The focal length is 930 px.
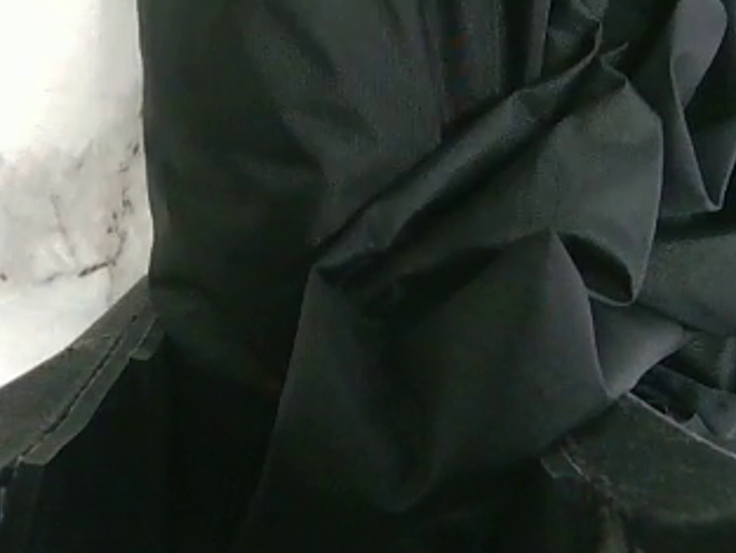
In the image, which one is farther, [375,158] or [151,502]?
[151,502]

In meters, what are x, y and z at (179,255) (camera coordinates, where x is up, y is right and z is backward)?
(0.003, -0.022, -0.107)

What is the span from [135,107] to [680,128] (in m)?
0.082

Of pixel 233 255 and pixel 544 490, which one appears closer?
pixel 544 490

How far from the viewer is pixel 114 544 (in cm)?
10.2

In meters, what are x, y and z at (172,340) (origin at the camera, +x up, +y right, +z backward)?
(-0.007, -0.023, -0.112)

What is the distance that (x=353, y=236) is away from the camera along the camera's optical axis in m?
0.095

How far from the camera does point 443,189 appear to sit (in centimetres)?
9.6

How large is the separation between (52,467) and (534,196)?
0.052 metres

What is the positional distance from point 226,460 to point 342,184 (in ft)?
0.120

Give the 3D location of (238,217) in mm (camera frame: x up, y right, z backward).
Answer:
(6, -14, -100)

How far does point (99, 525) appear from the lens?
96 millimetres

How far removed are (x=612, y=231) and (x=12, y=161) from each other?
0.094 metres

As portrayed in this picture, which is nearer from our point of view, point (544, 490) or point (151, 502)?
point (544, 490)

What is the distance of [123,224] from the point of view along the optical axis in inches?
5.82

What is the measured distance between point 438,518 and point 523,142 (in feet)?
0.129

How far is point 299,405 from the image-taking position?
0.301ft

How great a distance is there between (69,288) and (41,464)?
2.99 inches

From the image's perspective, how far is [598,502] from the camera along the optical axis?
0.208ft

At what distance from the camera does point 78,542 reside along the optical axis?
0.293 ft

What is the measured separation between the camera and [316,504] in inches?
3.70
